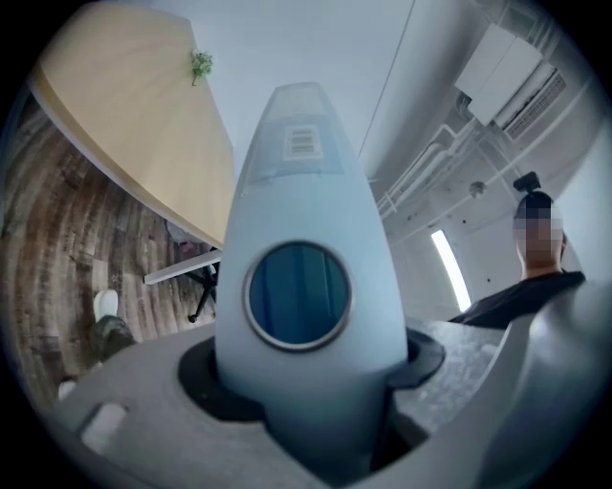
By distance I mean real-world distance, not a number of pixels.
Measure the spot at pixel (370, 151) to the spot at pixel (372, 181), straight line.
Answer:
33.8 in
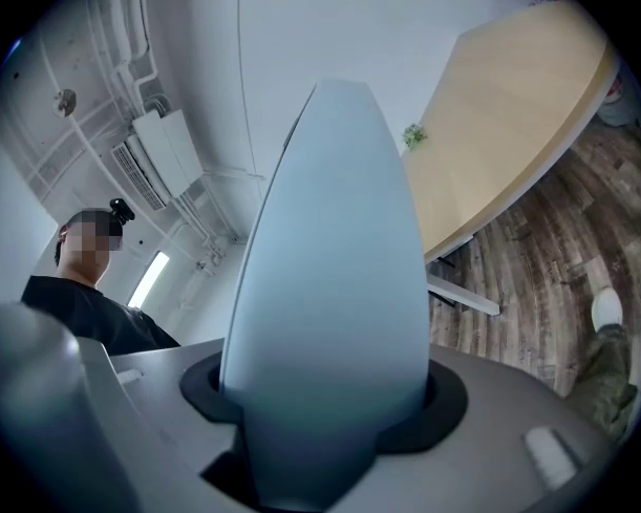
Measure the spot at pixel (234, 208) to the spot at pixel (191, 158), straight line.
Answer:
49.2 in
